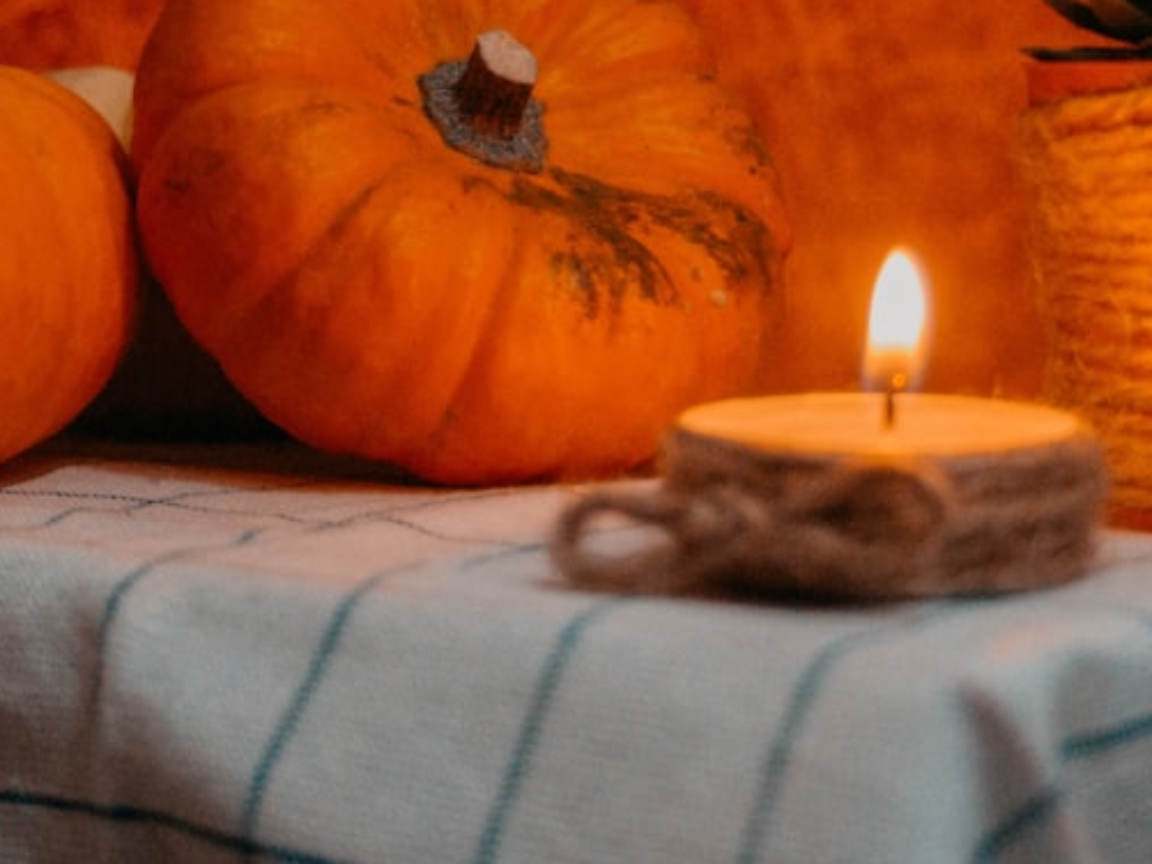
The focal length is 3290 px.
camera-to-spot at 398,219 distance:
534 mm
camera-to-jute rope coil near 840,522 distance:
428 mm
camera-to-spot at 1104,265 distance:
502 mm
camera-to-spot at 1012,371 distance:
680 mm
camera-to-spot at 389,187 distance:
539 mm
